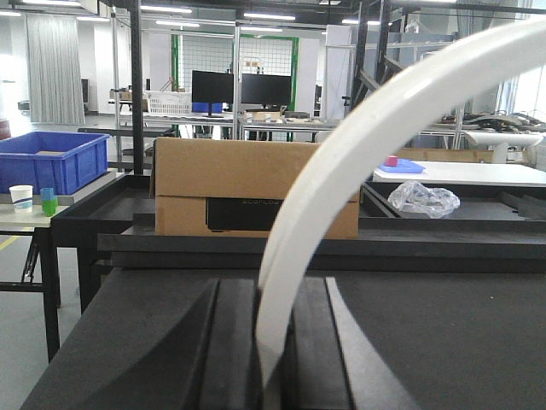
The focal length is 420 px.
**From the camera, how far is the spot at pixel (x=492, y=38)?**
7cm

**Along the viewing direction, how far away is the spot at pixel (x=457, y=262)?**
97cm

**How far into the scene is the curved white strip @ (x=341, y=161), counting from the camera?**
7cm

